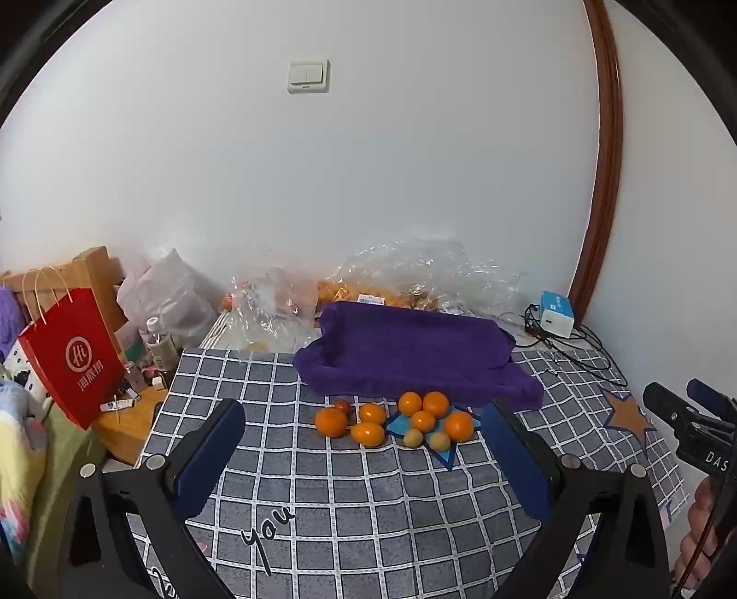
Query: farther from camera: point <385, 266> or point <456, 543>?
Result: point <385, 266>
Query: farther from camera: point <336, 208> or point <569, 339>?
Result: point <336, 208>
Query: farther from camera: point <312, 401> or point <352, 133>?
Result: point <352, 133>
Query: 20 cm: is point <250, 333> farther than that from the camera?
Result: yes
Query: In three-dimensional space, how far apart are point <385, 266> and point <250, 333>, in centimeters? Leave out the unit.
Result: 34.0
